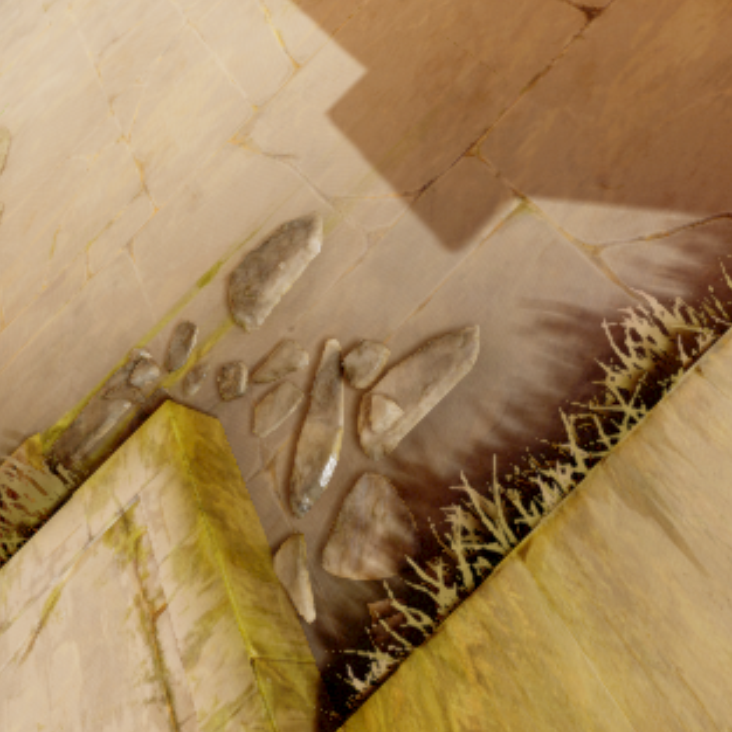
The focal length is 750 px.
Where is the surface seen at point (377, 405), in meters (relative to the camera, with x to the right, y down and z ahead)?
(0.04, 0.08, 1.94)

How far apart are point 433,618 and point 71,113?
11.2 feet

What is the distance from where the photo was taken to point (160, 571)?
2.01 meters

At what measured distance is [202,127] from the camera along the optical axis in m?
3.18

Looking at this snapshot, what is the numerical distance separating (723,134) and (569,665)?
47.3 inches

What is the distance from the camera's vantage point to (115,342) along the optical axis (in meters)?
2.91

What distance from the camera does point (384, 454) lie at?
196 centimetres

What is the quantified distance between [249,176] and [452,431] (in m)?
1.44

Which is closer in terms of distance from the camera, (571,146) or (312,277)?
(571,146)

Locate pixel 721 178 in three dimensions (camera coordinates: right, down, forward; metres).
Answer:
(0.84, -0.44, 1.61)

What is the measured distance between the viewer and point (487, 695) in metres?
1.47

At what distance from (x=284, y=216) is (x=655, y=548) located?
5.56 feet

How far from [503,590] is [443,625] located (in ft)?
0.47

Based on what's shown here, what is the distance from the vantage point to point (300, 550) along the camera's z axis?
2.01 m

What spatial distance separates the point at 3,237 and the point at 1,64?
6.34 ft

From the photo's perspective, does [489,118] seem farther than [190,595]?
Yes

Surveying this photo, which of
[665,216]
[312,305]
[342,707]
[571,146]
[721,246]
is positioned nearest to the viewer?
[721,246]

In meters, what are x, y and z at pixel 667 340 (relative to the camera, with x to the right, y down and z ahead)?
(0.63, -0.05, 1.49)

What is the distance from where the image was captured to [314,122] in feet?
8.85

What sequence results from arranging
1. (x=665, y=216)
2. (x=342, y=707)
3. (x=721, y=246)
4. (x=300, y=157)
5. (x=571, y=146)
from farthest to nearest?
(x=300, y=157) → (x=571, y=146) → (x=342, y=707) → (x=665, y=216) → (x=721, y=246)

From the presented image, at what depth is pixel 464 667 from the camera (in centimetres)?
152

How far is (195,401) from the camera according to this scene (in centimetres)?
250
